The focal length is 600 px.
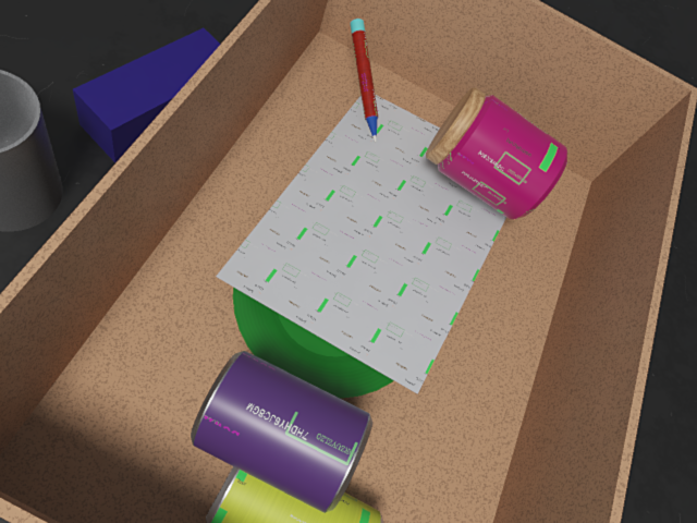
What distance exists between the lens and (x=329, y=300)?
55.9cm

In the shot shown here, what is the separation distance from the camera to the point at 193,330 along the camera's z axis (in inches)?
21.23

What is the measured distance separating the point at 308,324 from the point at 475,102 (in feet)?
0.847

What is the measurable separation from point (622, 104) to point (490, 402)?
0.351 meters

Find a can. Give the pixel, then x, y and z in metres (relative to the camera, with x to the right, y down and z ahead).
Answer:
[282,430], at (-0.043, 0.111, 0.395)

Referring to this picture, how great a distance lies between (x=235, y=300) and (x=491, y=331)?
0.858 feet

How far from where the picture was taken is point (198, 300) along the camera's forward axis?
0.553m

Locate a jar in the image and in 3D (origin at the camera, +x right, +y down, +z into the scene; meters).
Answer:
(498, 155), at (0.140, -0.099, 0.564)

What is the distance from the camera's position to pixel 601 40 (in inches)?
23.84

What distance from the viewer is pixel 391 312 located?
563 mm

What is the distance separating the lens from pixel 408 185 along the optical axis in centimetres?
64.1

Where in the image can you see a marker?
[365, 75]

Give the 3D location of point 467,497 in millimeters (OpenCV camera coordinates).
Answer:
(106, 210, 537)

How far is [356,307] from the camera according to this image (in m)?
0.559

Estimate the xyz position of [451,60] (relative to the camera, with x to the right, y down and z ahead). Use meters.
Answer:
(0.119, -0.232, 0.697)

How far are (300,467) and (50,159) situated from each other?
1.100ft

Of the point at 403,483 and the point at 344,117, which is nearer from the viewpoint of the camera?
the point at 403,483

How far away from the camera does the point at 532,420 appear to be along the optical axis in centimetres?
56.4

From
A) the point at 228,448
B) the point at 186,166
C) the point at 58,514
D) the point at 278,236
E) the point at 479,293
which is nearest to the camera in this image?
the point at 228,448

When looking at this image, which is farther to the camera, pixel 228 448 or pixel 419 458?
pixel 419 458

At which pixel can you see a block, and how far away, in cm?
(138, 92), 57.7 cm
